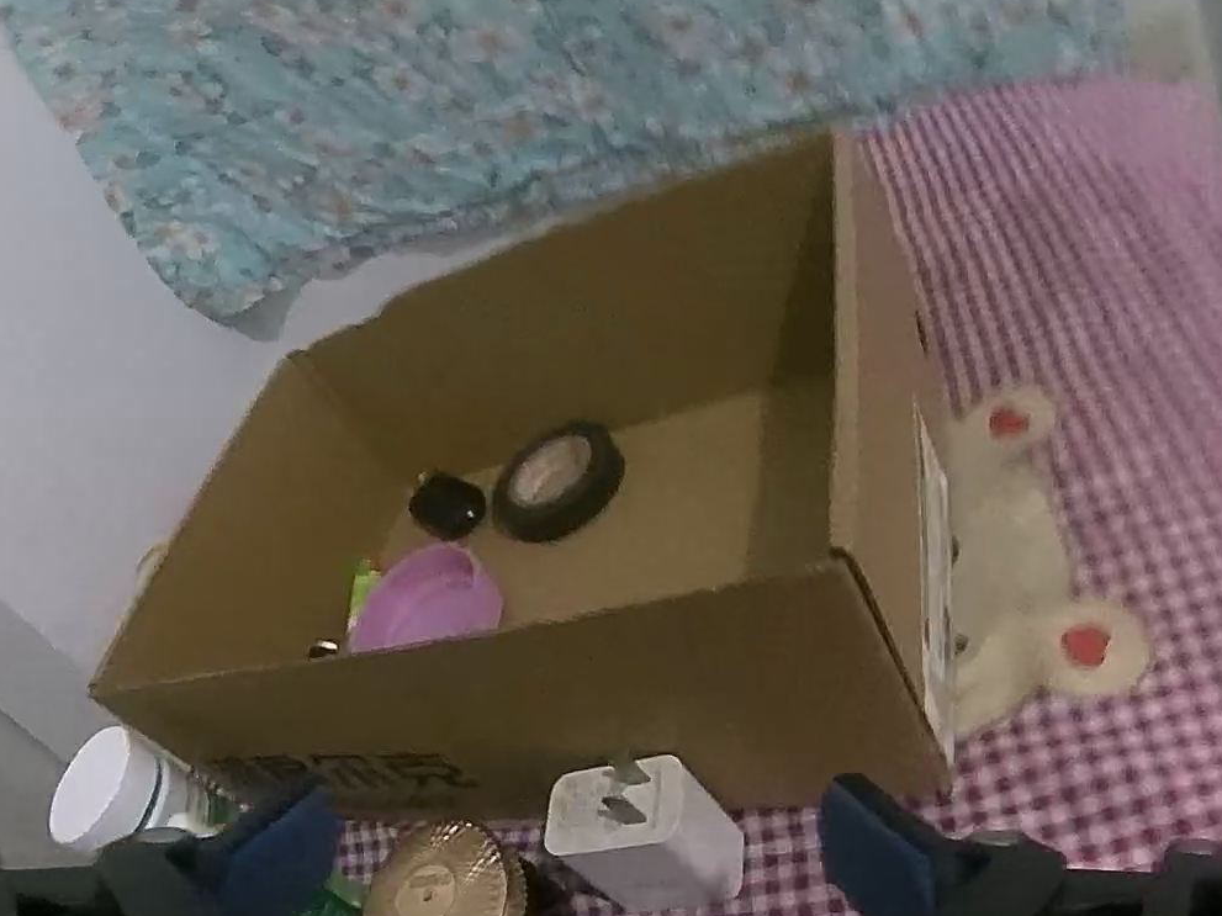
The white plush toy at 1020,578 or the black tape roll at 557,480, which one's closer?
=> white plush toy
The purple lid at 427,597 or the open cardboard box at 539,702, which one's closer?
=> open cardboard box
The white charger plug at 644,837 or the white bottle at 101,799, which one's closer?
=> white charger plug
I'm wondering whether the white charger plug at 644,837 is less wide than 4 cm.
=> no
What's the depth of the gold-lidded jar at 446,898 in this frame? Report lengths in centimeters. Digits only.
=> 26.6
